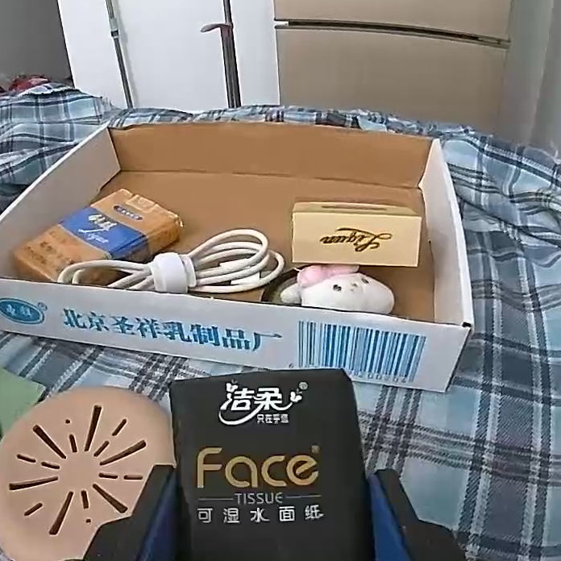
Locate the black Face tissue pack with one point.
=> <271, 500>
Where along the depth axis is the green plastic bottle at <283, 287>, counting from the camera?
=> I can't see the green plastic bottle here.
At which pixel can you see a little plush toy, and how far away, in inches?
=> <339, 290>, 8.3 inches
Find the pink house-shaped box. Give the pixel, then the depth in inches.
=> I can't spot any pink house-shaped box.
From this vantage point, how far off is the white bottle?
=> I can't find the white bottle in this picture.
